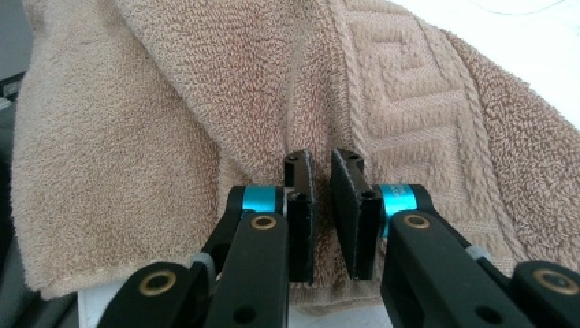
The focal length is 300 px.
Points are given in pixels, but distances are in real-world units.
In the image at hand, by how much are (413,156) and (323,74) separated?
0.046 metres

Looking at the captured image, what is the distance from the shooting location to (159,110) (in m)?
0.141

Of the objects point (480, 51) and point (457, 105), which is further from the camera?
point (480, 51)

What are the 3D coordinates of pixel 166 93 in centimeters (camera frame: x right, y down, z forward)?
(-6.0, -3.4, 14.4)

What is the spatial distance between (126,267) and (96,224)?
20mm

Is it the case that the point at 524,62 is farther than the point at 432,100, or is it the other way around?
the point at 524,62

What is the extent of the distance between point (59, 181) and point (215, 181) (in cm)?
6.1

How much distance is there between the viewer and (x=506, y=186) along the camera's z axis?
4.07 inches

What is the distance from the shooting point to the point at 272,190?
0.281ft

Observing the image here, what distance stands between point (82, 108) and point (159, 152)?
44mm

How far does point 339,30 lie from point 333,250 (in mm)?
84

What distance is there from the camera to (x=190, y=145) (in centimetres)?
13.6

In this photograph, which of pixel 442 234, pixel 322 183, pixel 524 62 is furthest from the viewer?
pixel 524 62

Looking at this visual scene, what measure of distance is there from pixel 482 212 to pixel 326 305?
6.3 cm

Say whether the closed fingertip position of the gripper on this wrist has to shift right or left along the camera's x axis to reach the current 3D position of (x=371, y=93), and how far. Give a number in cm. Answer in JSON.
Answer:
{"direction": "right", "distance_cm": 2.2}

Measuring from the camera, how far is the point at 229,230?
2.92 inches

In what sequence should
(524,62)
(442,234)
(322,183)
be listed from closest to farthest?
(442,234) < (322,183) < (524,62)

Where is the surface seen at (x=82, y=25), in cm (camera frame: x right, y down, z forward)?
(-11.8, -7.9, 16.9)

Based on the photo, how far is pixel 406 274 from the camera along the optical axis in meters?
0.060

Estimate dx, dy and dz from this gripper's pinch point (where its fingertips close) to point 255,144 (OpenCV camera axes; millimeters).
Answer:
(-22, -14, 2)

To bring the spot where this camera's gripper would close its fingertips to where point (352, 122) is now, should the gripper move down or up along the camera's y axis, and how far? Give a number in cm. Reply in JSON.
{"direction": "up", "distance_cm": 2.2}

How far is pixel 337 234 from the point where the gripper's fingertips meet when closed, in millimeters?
23

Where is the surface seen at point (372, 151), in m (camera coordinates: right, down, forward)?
(0.030, -0.005, 0.109)

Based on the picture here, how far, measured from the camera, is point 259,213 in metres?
0.072

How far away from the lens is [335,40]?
0.384ft

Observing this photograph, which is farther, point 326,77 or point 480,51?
point 480,51

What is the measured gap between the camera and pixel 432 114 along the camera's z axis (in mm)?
112
